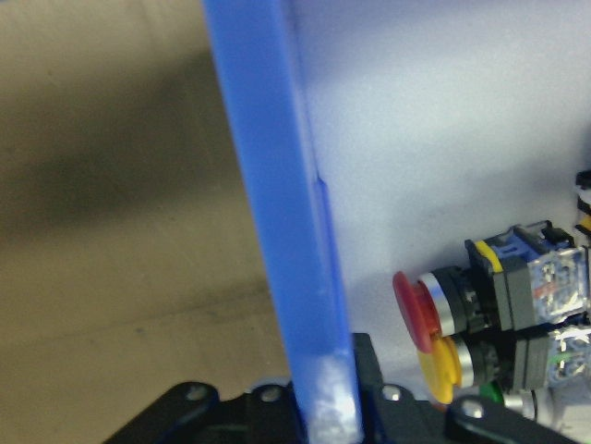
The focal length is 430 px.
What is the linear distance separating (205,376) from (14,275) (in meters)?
0.254

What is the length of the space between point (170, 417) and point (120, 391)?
0.288 metres

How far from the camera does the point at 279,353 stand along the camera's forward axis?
34.6 centimetres

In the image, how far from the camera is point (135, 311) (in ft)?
1.072

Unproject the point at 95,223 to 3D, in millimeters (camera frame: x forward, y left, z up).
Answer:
(299, 143, -1)

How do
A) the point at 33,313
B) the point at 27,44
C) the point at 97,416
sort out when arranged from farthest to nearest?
the point at 97,416 → the point at 33,313 → the point at 27,44

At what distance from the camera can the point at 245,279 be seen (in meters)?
0.320

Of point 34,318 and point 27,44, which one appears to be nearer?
point 27,44

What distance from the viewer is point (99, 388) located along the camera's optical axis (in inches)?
13.89

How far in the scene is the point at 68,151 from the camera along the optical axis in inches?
11.04

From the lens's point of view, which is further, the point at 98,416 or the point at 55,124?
the point at 98,416

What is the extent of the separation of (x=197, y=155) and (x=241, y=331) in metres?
0.142

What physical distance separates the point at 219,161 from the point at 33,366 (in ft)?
0.759

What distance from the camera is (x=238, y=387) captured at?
0.357 meters

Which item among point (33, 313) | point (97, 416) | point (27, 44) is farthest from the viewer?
point (97, 416)

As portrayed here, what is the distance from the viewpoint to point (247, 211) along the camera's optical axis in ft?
0.987

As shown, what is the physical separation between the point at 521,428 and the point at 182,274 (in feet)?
0.834

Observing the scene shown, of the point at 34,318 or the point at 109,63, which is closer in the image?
the point at 109,63

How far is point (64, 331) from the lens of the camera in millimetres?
332

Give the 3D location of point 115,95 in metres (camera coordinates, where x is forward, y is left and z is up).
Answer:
(0.269, 0.115, 0.080)

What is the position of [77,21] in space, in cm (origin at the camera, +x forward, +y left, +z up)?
(25.3, 13.2, 11.9)

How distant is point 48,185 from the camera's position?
288mm

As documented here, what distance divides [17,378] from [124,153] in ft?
0.712
